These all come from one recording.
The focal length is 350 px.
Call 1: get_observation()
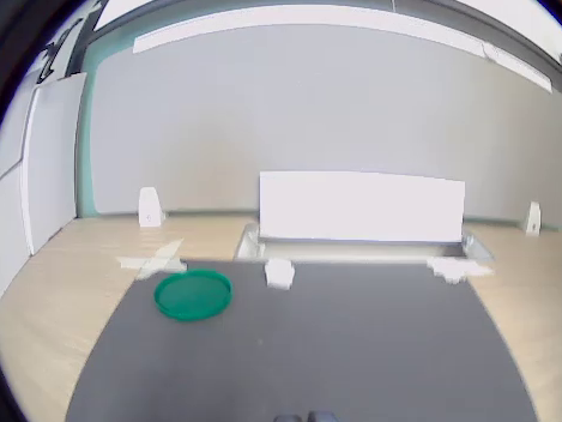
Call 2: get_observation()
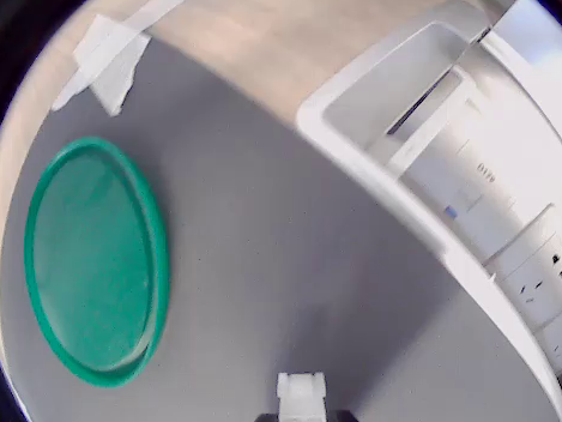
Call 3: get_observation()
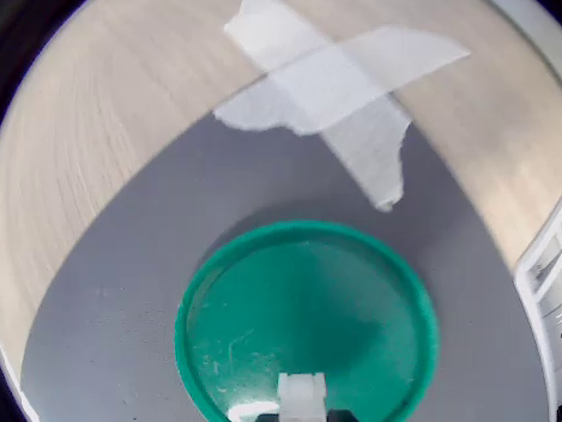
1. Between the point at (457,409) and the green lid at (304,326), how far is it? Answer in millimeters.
75 millimeters
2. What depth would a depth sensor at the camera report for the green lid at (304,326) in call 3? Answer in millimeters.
100 millimeters
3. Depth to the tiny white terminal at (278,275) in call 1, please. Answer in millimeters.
361 millimeters
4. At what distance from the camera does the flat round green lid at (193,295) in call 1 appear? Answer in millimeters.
329 millimeters
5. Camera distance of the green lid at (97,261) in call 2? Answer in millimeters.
87 millimeters
